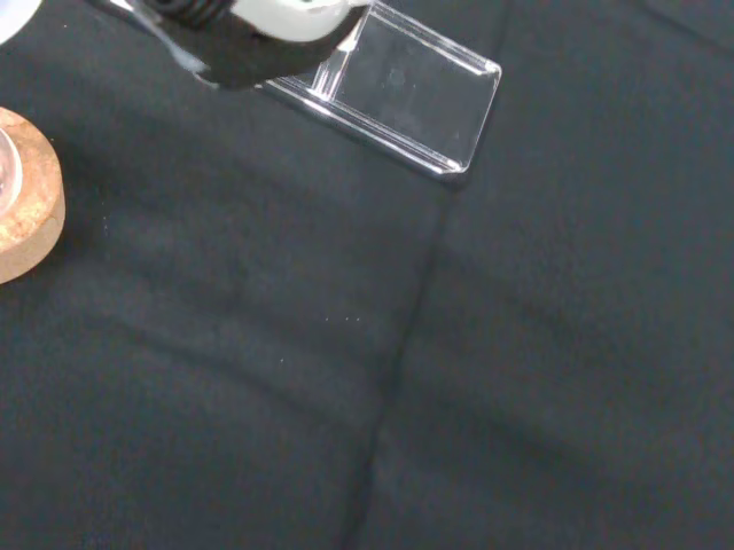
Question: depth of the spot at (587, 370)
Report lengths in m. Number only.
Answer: 0.385

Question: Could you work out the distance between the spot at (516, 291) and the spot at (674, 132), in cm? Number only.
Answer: 19.9

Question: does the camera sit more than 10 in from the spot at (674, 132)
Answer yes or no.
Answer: yes

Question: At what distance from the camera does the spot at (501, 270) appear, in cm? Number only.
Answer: 39.5

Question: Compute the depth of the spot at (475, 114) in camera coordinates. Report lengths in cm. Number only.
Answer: 44.0

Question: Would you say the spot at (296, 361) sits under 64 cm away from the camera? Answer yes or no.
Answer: yes

